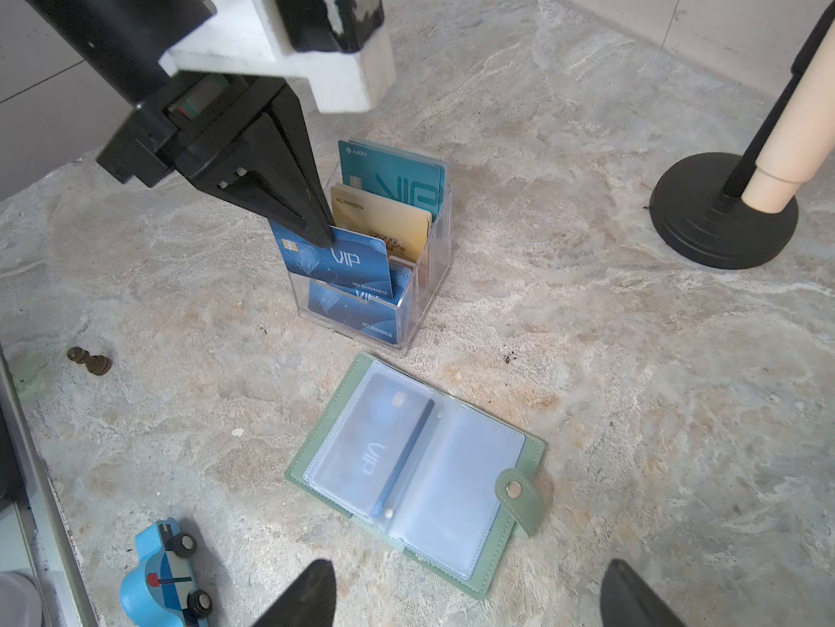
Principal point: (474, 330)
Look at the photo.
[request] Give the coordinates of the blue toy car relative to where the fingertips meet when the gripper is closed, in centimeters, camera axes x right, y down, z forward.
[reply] (-17.6, 7.4, 13.5)
